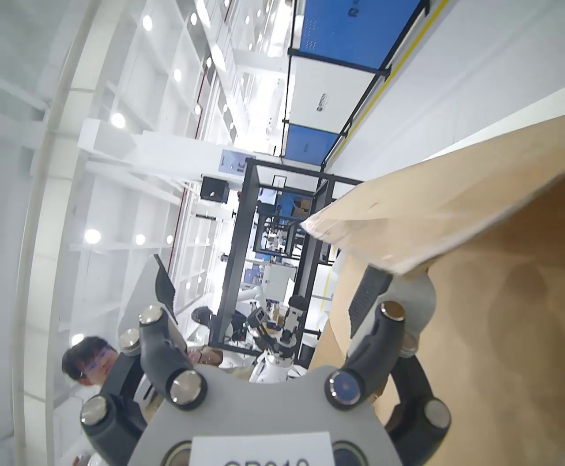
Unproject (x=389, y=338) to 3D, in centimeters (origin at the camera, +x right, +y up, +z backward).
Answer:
(3.5, -3.4, -6.6)

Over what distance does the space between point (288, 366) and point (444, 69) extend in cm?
203.8

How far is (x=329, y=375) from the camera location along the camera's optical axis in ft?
0.200

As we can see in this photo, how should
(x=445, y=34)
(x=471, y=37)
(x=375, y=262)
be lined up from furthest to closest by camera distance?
1. (x=445, y=34)
2. (x=471, y=37)
3. (x=375, y=262)

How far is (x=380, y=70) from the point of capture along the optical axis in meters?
2.296

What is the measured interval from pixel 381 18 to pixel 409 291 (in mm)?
2774

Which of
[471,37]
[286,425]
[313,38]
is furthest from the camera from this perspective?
[313,38]

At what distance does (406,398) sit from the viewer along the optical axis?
2.80 inches

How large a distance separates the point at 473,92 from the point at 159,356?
68.19 inches

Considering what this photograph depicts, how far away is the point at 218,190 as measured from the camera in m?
4.337

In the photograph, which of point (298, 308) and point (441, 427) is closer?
point (441, 427)

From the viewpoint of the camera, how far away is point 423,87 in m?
1.577

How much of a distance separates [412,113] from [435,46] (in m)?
0.517

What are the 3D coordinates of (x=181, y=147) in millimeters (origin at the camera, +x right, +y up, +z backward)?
(-1801, 1596, -3954)

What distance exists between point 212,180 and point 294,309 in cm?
417.3

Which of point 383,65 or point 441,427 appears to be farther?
point 383,65

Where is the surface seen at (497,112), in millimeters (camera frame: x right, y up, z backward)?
(1048, 573, -900)

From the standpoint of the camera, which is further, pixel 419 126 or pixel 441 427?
pixel 419 126

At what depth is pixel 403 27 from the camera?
1.792 meters

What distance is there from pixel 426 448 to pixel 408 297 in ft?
0.142

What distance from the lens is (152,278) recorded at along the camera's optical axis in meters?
0.094

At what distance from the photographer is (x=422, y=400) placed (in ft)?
0.217

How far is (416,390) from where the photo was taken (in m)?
0.071
